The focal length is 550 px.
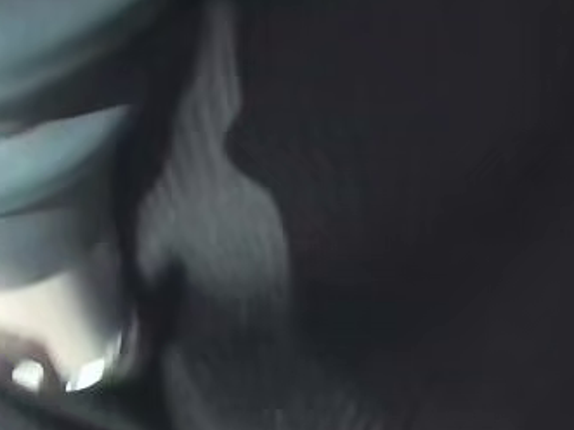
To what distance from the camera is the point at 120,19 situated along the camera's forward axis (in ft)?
0.20

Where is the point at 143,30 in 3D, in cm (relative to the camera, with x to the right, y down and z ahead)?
(-1.7, -2.2, 6.5)

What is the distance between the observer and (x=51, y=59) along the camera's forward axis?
5.7 centimetres

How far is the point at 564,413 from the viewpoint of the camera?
75 mm

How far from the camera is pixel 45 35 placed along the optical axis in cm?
5.6

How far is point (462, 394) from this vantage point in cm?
7.9

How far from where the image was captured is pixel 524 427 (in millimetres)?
75

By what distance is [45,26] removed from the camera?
55 millimetres

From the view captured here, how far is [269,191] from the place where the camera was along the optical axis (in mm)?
78

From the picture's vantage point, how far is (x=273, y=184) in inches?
3.08
